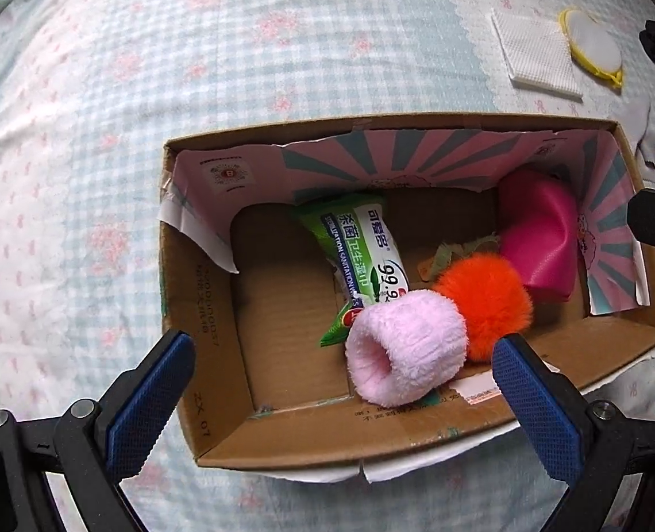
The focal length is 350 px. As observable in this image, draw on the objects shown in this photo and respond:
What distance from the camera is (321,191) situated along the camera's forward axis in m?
0.25

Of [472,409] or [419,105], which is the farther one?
[419,105]

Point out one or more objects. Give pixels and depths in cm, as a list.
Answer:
- yellow-rimmed round puff (594,46): 27.8 cm
- magenta pouch (540,232): 22.2 cm
- white textured cloth (537,52): 28.9 cm
- open cardboard box (207,423): 16.7 cm
- pink fluffy roll (405,353): 17.0 cm
- orange pompom (486,304): 20.3 cm

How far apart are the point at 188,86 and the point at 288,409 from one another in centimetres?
29.2

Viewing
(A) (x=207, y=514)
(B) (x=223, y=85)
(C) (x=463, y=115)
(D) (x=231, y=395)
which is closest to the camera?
(C) (x=463, y=115)

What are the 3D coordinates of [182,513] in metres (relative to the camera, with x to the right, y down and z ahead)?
(-0.126, 0.216, 0.230)

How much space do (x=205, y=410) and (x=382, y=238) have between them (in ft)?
0.50

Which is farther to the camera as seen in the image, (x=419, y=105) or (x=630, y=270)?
(x=419, y=105)

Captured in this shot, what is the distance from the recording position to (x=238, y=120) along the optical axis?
28.0cm

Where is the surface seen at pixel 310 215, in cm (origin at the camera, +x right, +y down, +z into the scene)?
(-1.2, -3.4, 23.7)

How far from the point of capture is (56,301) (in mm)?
259

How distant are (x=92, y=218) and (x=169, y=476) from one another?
23.4 centimetres

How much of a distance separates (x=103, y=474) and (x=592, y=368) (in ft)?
0.77

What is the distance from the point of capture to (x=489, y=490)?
0.23m

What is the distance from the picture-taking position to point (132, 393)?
78 millimetres

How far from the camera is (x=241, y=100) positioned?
0.927ft

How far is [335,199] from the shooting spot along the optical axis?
24.6cm

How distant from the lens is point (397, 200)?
10.46 inches
